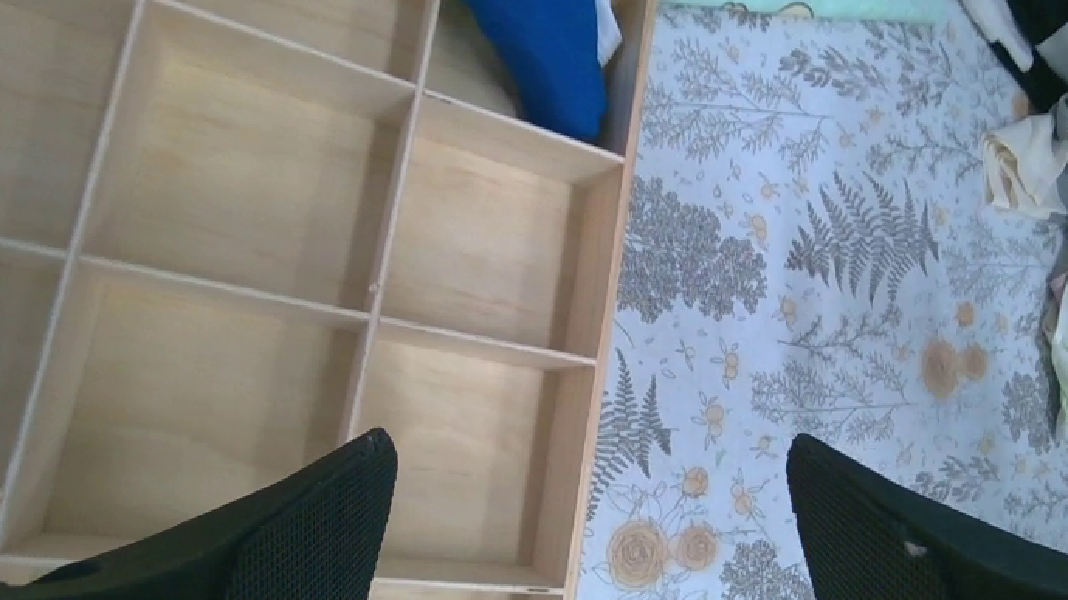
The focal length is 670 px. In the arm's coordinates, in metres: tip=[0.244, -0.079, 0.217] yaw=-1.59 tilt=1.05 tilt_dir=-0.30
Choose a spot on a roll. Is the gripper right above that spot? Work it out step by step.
Roll: pixel (540, 41)
Going straight down, the gripper lands at: (418, 435)
Gap right in the image ≈ 0.039 m
Gap up in the image ≈ 0.188 m
Image right, in the arm's axes = (cos(yaw), sin(yaw)) = (cos(-1.59), sin(-1.59)) = (-0.019, -1.000)
Image up, in the arm's axes = (-sin(yaw), cos(yaw)) = (1.000, -0.019)
Move = gap right · image right + gap up · image up = 0.039 · (-0.019, -1.000) + 0.188 · (1.000, -0.019) = (0.187, -0.043) m
Goal = tip + move = (0.244, -0.079) + (0.187, -0.043) = (0.431, -0.122) m
Length of the move = √(0.187² + (-0.043)²) = 0.192 m
Lined up (within 0.02 m)? 0.192 ≥ 0.02, so no
